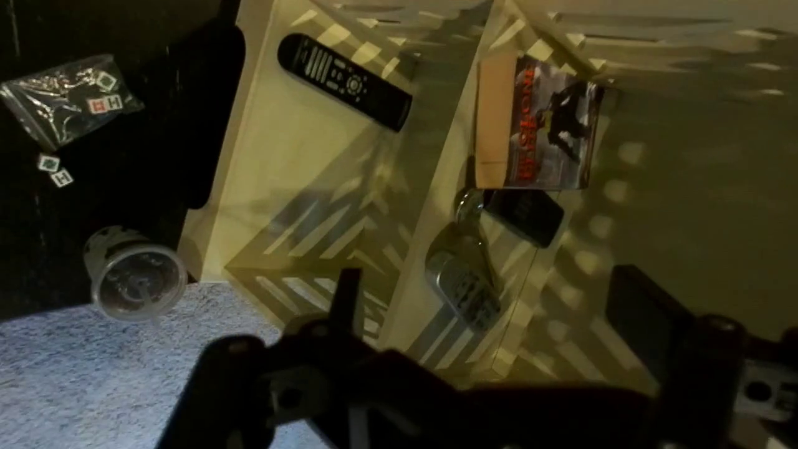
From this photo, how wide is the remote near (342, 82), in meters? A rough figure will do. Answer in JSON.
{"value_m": 0.05}
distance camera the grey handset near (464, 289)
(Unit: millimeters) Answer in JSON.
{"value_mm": 437}
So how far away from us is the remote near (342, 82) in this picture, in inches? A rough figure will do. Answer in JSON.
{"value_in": 25}
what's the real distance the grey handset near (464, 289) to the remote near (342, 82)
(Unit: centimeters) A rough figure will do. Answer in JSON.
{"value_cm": 35}
